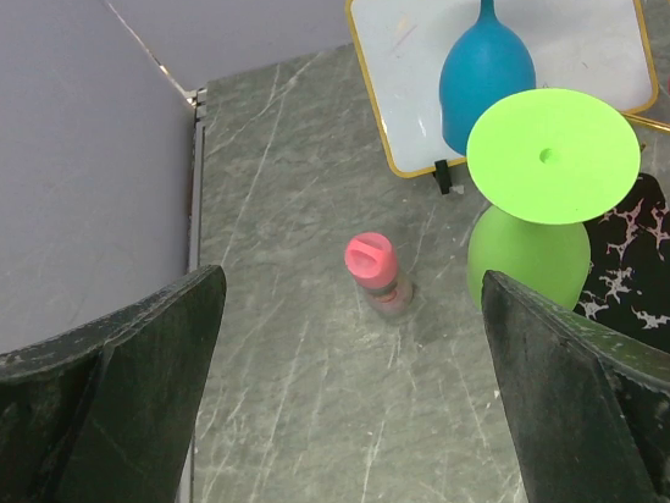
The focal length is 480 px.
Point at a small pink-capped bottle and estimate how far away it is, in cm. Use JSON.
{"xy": [370, 255], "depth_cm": 39.1}
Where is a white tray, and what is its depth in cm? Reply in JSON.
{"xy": [575, 17], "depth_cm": 50.2}
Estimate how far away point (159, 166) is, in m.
0.610
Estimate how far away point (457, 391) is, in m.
0.455
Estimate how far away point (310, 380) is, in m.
0.492
